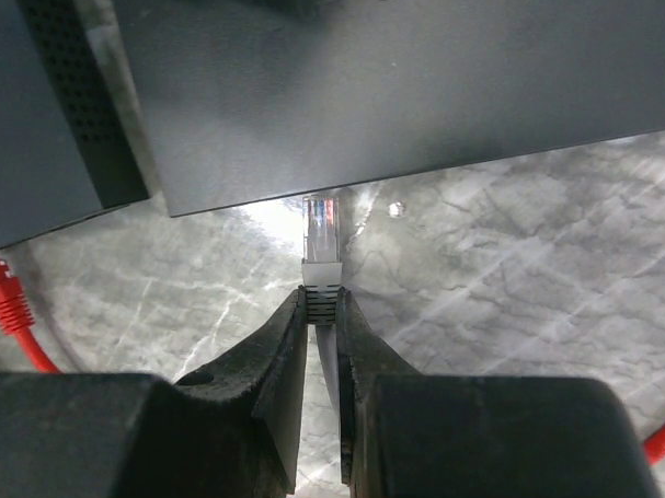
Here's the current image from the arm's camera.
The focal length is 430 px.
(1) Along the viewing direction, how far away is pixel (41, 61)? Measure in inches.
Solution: Around 5.1 inches.
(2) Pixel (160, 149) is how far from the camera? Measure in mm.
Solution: Estimated at 127 millimetres.
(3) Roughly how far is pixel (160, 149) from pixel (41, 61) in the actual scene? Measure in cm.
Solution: About 4.7 centimetres, straight-line.
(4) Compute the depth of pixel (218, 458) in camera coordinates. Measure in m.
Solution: About 0.054 metres from the camera.
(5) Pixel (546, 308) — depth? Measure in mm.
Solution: Maybe 141 millimetres.
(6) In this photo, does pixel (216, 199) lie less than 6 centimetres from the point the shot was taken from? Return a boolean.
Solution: false
